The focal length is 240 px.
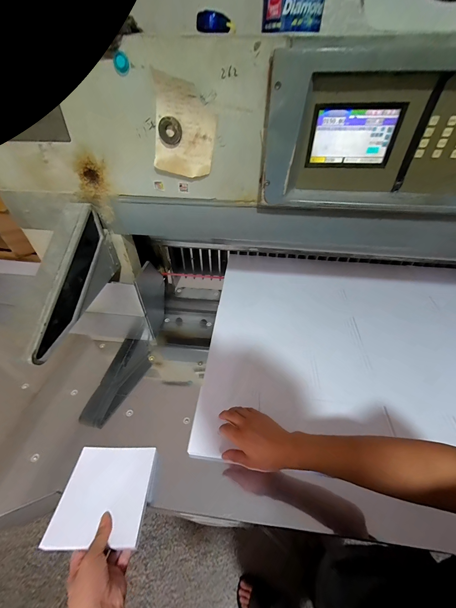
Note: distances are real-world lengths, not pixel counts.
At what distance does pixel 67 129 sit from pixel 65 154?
0.057 metres

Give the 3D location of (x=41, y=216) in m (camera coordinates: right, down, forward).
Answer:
(-0.516, -0.244, 0.662)

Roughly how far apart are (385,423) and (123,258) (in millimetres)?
829

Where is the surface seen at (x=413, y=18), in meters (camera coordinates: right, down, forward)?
(0.281, -0.432, 0.361)

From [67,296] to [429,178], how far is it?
0.866 metres

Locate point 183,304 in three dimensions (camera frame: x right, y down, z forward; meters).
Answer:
(-0.201, 0.004, 1.082)

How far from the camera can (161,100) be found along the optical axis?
0.471 metres

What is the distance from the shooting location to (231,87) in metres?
0.456

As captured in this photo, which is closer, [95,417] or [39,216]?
[39,216]

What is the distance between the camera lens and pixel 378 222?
594 mm

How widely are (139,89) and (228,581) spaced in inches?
63.03

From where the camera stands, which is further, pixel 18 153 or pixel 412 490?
pixel 18 153

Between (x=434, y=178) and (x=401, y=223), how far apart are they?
10.7cm

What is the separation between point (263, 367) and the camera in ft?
2.203

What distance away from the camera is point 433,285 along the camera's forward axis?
901 mm

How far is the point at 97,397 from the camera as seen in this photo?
77.9cm

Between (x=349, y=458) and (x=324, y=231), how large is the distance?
0.553 meters

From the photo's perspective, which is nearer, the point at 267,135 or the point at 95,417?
the point at 267,135

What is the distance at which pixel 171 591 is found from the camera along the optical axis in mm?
924

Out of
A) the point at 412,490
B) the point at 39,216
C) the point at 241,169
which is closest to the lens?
the point at 412,490

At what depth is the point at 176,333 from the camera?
44.75 inches

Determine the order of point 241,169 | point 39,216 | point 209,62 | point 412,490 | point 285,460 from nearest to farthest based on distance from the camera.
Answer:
point 412,490 → point 285,460 → point 209,62 → point 241,169 → point 39,216

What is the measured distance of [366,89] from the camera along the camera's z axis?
0.425 meters
